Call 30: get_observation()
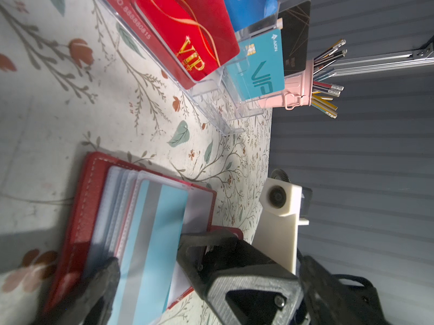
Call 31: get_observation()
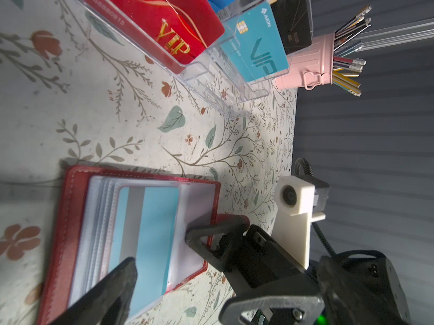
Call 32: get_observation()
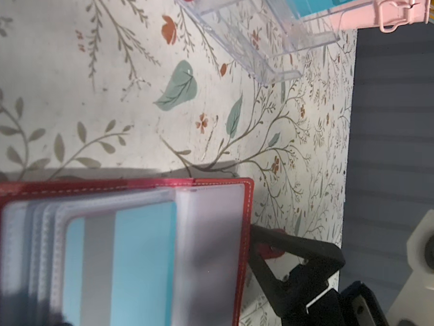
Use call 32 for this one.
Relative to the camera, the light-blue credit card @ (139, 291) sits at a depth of 126 millimetres.
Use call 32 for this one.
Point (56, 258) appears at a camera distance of 97 millimetres.
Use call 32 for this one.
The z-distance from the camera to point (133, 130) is 137 millimetres.
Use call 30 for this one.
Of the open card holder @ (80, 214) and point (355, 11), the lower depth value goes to the open card holder @ (80, 214).
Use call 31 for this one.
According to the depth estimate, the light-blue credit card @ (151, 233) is 145 millimetres from the camera.
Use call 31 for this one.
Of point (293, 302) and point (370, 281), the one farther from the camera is point (370, 281).
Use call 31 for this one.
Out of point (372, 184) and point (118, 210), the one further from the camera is point (372, 184).
